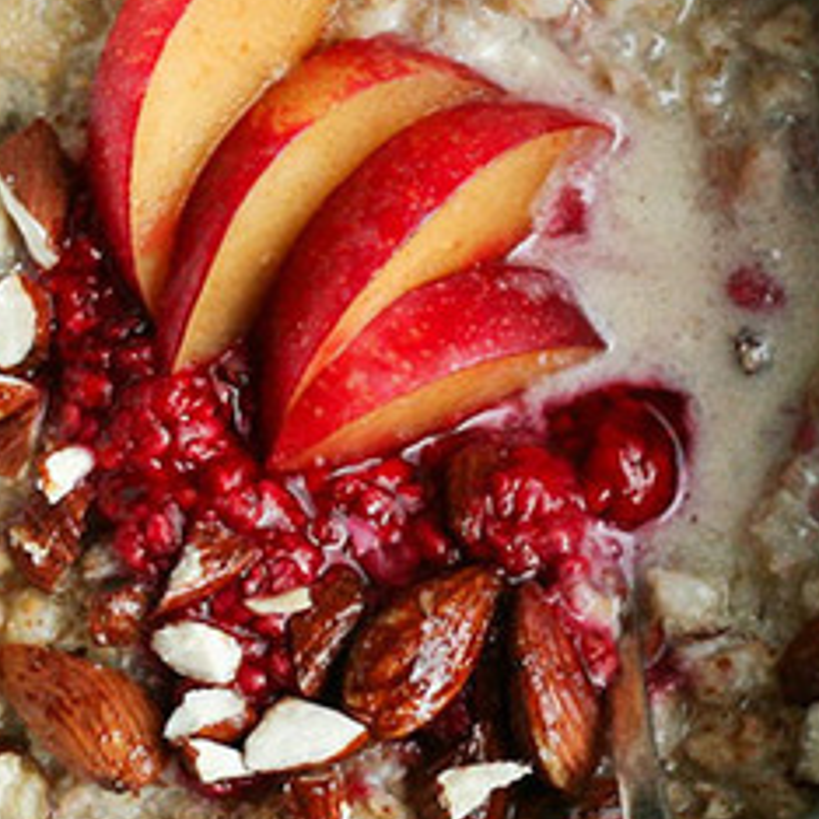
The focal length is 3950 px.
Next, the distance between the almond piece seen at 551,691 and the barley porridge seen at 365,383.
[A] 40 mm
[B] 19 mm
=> [A] 40 mm
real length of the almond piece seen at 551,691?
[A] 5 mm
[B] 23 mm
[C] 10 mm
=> [B] 23 mm
